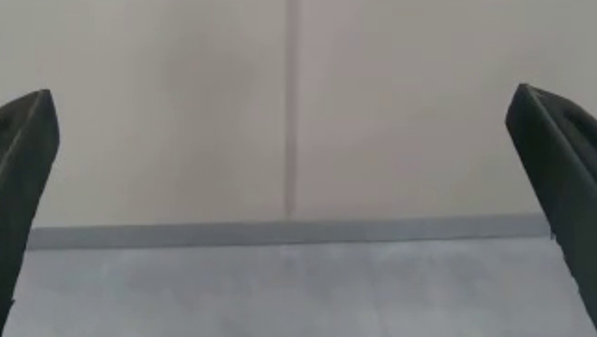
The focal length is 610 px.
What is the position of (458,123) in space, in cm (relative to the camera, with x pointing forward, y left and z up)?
(72.3, -18.3, 5.2)

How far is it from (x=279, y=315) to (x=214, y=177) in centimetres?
22.1

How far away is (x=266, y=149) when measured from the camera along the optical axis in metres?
0.726

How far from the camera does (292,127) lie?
0.707 m

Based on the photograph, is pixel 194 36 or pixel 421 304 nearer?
pixel 194 36

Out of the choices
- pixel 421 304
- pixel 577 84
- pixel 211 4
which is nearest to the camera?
pixel 211 4

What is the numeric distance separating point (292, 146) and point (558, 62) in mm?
306

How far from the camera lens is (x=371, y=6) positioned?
0.608 m

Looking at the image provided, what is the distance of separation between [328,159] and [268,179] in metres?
0.079

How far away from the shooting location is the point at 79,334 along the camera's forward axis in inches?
31.25

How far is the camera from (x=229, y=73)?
2.126ft

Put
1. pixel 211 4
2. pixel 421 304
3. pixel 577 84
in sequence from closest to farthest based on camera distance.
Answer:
pixel 211 4
pixel 577 84
pixel 421 304

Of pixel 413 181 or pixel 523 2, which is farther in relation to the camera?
pixel 413 181

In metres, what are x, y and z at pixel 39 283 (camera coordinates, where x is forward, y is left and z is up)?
(0.848, 0.375, -0.167)

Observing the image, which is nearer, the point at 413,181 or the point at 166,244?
the point at 413,181

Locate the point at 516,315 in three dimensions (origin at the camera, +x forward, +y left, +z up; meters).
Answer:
(0.855, -0.291, -0.198)

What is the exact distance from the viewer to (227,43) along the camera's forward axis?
0.622 m

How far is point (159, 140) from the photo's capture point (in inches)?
27.59

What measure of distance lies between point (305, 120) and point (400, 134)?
4.55 inches

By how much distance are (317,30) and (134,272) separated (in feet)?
1.507

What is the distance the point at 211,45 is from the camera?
622 millimetres

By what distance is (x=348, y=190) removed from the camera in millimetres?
788

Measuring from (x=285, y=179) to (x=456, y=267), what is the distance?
31.0 cm
